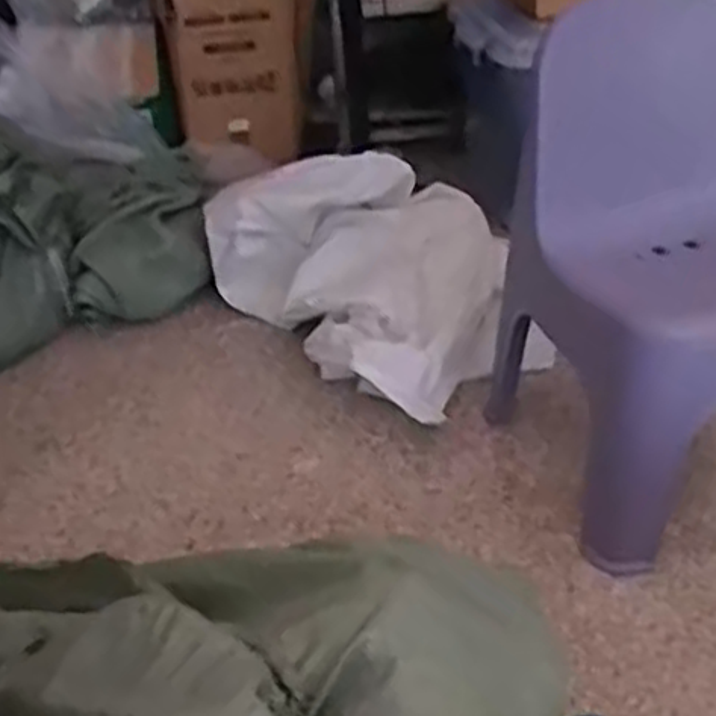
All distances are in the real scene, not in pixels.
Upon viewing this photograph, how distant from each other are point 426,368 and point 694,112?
44.4cm

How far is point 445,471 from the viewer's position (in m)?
1.330

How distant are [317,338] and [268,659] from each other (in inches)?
31.71

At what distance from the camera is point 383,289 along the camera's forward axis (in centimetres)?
151.7

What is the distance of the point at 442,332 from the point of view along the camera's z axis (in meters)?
1.472

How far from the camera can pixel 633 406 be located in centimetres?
117.8

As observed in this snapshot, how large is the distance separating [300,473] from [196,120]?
78.1cm

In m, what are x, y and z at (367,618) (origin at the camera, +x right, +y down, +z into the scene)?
(0.007, 0.189, 0.728)

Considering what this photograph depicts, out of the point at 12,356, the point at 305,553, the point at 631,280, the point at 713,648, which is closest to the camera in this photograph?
the point at 305,553

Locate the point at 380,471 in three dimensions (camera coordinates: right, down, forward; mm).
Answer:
(29, 147, 1308)

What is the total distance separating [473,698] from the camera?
0.699 meters

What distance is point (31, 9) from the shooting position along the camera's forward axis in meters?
1.739

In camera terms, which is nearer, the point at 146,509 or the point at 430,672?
the point at 430,672

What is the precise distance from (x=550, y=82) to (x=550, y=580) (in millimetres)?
565

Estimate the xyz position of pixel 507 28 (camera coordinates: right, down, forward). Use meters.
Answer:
(0.285, -0.624, 1.978)

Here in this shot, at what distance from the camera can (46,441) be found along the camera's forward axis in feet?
4.387

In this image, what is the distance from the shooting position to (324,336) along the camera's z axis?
1.487 meters

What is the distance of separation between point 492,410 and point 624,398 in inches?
9.27

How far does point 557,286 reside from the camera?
1213mm

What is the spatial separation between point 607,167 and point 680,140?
88 mm

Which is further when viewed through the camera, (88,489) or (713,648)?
(88,489)

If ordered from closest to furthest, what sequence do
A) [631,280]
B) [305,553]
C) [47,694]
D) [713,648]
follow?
[47,694] < [305,553] < [713,648] < [631,280]
